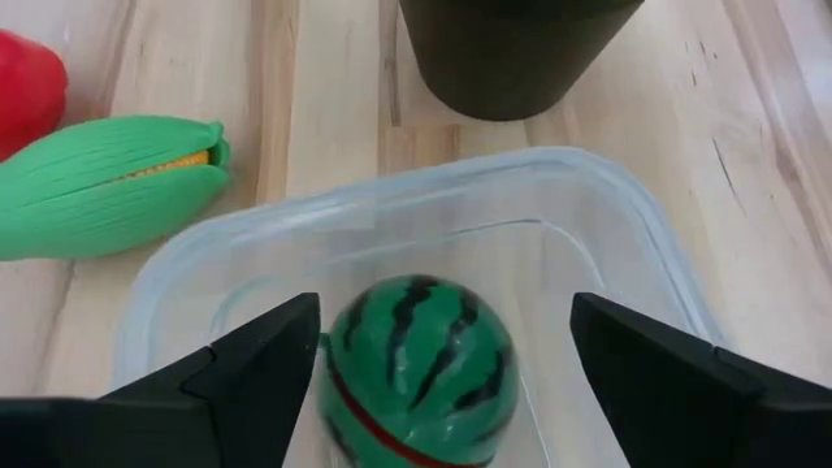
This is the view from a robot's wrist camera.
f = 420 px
Measure the gap from the fingertips to the red toy fruit. Answer in cm. No need to be exact.
Answer: 21
